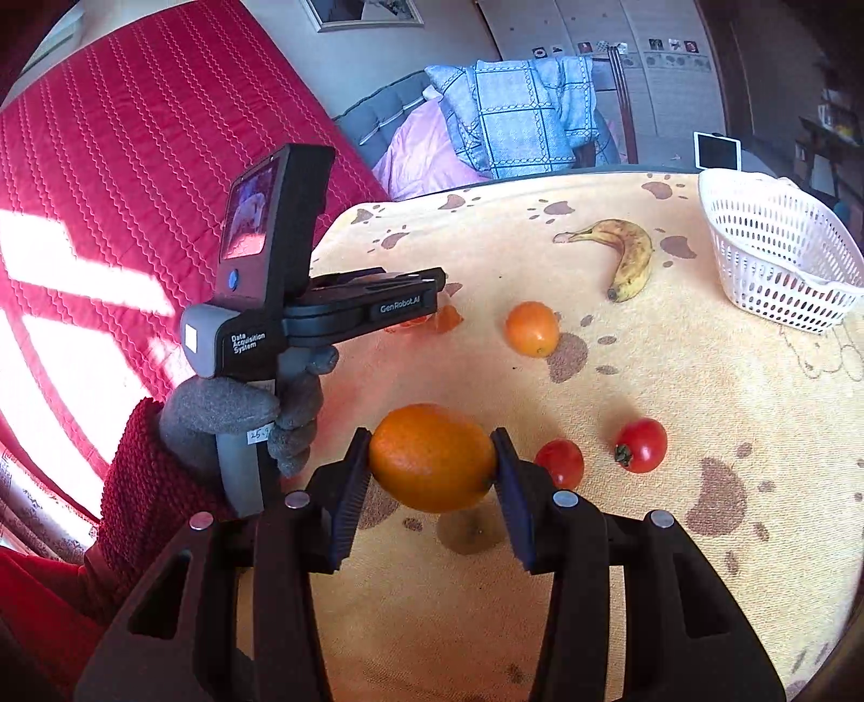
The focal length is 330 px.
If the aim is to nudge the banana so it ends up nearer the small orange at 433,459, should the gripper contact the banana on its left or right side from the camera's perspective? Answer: right
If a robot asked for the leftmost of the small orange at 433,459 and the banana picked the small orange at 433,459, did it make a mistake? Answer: no
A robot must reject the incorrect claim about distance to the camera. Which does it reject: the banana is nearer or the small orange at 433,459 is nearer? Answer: the banana is nearer
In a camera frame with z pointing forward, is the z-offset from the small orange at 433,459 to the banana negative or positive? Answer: positive
